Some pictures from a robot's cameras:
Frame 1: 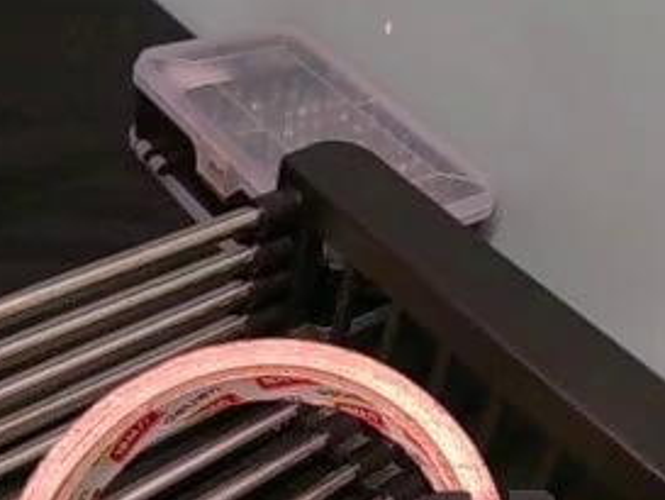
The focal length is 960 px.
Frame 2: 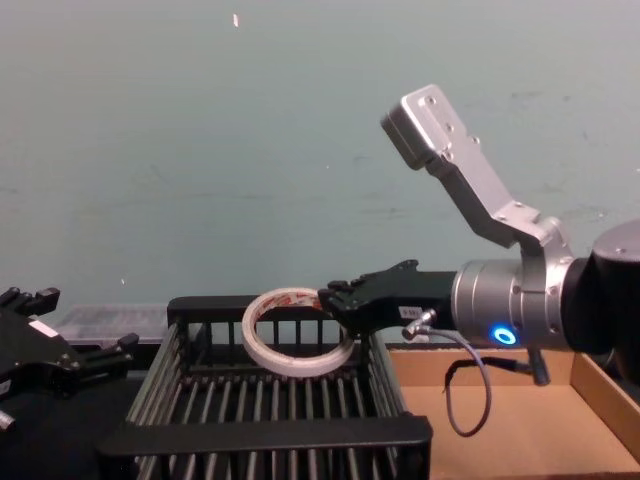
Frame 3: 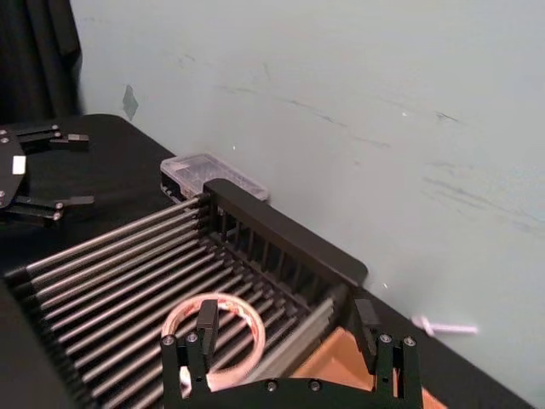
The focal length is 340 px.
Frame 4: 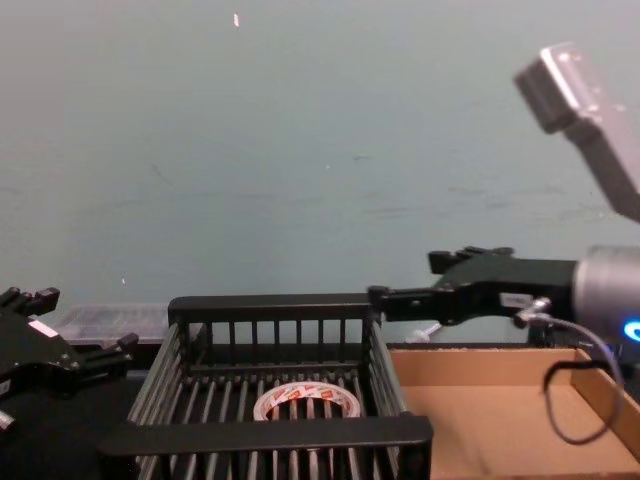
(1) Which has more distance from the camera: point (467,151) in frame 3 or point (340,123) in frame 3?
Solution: point (340,123) in frame 3
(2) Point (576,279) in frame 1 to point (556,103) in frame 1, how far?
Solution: 2.9 in
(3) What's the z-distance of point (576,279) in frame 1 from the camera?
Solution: 15.3 in
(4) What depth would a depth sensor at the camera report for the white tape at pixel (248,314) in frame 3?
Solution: 13.1 in
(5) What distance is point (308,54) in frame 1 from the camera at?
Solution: 18.4 in
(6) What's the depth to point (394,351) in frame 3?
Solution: 6.0 in
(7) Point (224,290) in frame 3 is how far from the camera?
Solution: 14.6 in
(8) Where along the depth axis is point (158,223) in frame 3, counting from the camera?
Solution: 14.3 in
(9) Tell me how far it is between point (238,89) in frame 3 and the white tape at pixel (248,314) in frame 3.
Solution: 12.1 in
